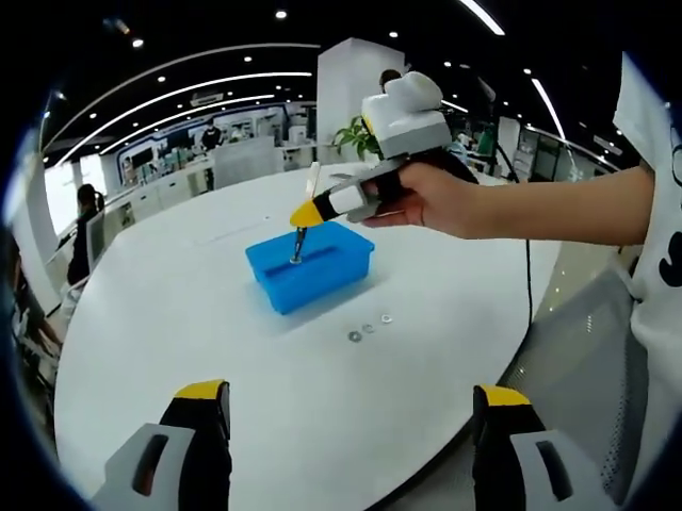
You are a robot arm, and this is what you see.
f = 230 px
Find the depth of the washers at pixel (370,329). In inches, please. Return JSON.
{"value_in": 10.9}

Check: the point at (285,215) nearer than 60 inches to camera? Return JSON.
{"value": true}

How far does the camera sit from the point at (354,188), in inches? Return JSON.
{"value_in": 7.3}

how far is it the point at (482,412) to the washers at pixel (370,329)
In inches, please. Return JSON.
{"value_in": 8.3}

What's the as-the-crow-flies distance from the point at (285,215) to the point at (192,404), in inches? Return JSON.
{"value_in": 21.9}

